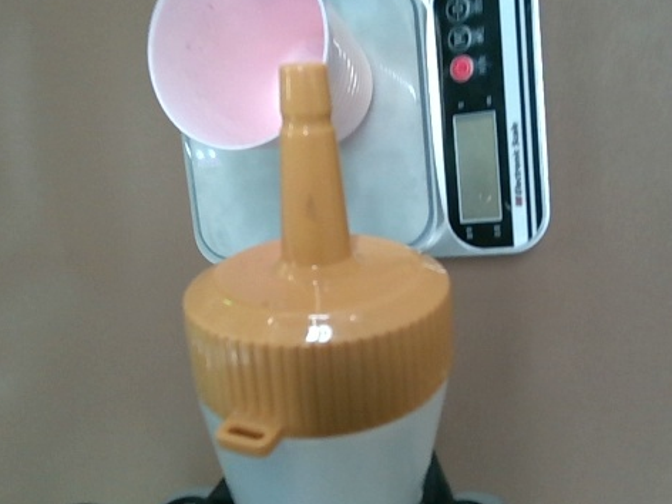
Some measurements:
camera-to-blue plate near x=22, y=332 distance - not in this picture
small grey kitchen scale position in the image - x=493, y=123
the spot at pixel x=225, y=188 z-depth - 32 centimeters
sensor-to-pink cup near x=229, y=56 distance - 26 centimeters
